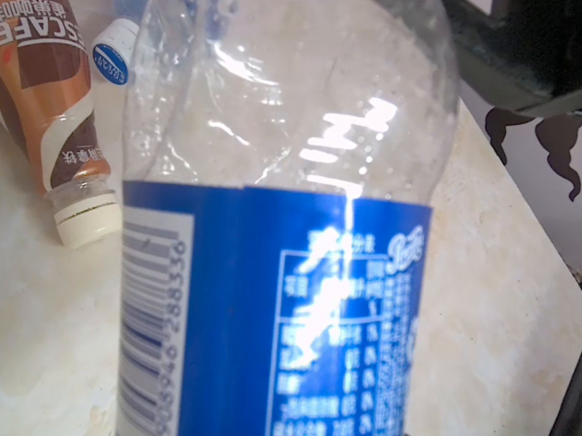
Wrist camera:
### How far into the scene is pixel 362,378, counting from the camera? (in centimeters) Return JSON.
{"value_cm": 6.3}

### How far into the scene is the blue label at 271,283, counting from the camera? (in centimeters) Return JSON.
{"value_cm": 5.7}

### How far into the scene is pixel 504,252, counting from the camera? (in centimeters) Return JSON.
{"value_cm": 46.6}

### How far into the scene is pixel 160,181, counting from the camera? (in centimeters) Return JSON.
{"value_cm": 6.1}

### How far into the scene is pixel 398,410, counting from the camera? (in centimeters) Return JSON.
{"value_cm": 7.0}

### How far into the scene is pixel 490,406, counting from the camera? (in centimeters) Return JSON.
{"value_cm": 37.8}

